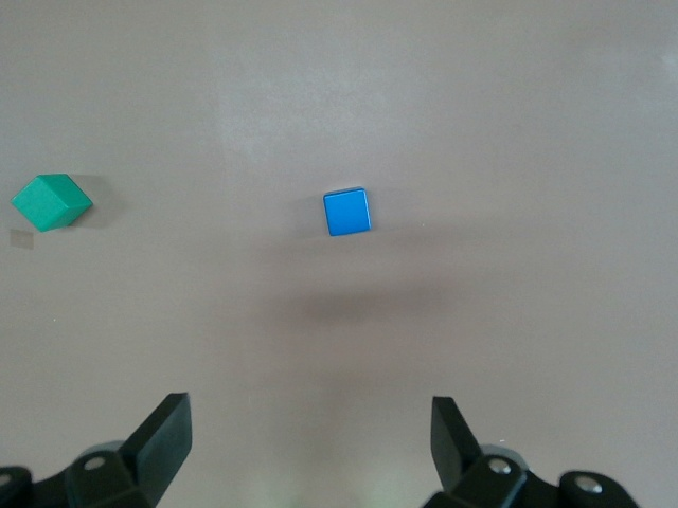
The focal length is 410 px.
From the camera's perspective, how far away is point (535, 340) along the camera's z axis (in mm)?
576

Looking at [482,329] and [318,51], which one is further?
[482,329]

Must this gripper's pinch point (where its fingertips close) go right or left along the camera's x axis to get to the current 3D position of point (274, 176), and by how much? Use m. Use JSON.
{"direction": "left", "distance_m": 0.074}

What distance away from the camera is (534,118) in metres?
0.507

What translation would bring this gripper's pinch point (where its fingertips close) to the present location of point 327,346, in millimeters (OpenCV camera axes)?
(-9, 68, 411)

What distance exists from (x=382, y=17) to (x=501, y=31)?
0.467 ft

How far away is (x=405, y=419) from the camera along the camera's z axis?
0.604 metres

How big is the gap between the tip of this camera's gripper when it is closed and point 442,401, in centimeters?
5.0

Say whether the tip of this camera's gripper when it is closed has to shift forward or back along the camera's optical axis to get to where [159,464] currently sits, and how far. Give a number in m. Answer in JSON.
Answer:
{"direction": "back", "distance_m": 0.039}

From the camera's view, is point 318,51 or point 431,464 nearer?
point 318,51

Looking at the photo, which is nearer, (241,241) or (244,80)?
(244,80)

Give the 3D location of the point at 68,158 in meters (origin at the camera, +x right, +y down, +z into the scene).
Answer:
(-0.345, -0.123, 0.513)

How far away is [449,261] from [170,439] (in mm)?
465

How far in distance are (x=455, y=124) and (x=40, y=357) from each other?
0.650m

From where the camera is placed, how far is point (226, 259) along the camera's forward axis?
545 mm

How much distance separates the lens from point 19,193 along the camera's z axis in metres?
0.473

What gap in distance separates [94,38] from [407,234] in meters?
0.447

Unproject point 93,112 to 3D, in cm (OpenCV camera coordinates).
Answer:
(-30.6, -17.7, 50.0)

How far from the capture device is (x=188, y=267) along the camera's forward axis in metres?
0.547

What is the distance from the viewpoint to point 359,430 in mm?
607

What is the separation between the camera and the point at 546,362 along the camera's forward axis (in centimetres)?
58.4

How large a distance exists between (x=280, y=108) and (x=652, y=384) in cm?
65.2

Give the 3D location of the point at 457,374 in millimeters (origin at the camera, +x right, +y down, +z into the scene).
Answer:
(165, 170, 587)

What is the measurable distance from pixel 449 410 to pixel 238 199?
0.445 meters

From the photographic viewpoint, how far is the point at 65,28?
0.478m
